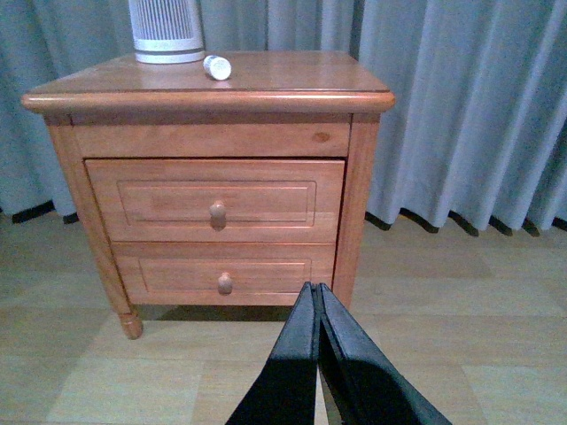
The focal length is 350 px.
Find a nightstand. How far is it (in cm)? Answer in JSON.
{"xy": [219, 192], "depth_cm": 53.6}
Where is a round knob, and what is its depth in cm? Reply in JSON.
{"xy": [225, 281], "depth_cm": 62.5}
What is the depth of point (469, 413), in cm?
60.6
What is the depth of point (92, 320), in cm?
77.7
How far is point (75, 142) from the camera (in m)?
0.491
